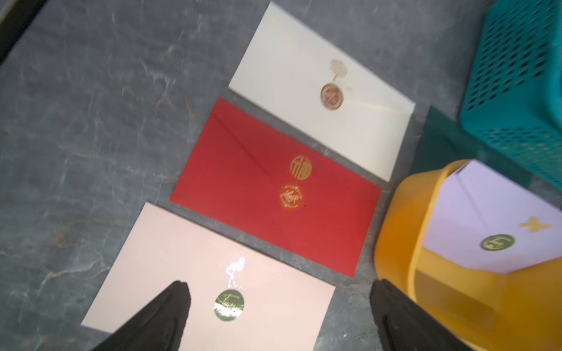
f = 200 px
> Which object would measure longer with a ruler, the green seal at (229, 302) or the white envelope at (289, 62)?
A: the white envelope B: the green seal
A
> In relation to the round seal at (330, 94), is the green seal at (229, 302) right or left in the image?
A: right B: left
B
> In the image, to move the green seal at (229, 302) to the round seal at (330, 94), is the direction down or up?
A: down B: up
B
> which way does the white envelope move in the image to get to the green seal at (229, 302), up or down?
A: down B: up
A
